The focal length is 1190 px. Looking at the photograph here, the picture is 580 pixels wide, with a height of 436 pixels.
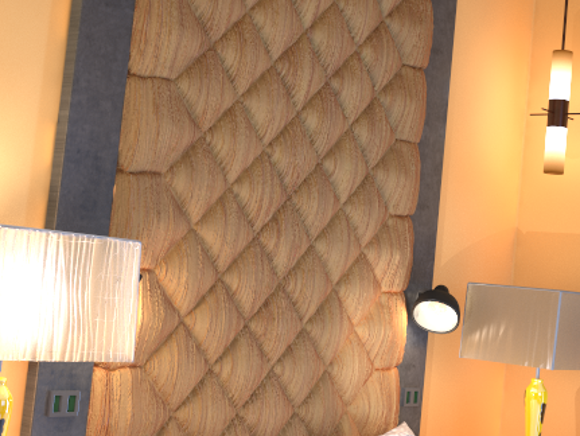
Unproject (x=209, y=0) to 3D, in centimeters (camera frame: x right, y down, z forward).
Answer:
(-26, -69, 377)

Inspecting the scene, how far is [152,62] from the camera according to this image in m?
3.61

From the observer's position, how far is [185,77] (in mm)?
3728

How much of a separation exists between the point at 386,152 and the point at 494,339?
0.84 m

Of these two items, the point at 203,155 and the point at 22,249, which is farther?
the point at 203,155

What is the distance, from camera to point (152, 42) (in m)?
3.60

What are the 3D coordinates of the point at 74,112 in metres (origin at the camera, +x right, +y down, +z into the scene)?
(-0.62, -0.30, 3.44)

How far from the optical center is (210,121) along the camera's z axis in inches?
150

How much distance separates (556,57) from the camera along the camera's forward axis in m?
5.07

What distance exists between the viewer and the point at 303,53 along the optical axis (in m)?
4.12

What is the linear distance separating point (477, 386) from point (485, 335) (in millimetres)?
619

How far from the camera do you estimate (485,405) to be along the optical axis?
17.2 ft

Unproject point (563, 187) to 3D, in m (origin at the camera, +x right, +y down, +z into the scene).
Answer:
(1.21, -0.13, 5.26)

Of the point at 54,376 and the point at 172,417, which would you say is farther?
the point at 172,417

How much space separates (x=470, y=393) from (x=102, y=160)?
2298mm

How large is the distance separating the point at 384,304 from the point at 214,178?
105 centimetres

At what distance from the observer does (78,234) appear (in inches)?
111

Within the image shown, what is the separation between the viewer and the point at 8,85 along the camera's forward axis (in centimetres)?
333

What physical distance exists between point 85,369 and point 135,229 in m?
0.43

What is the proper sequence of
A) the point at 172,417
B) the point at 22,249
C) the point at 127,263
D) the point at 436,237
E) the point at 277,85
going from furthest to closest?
the point at 436,237, the point at 277,85, the point at 172,417, the point at 127,263, the point at 22,249

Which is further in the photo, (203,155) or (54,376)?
(203,155)

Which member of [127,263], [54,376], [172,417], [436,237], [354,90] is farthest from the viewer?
[436,237]

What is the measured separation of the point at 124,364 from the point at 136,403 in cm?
12
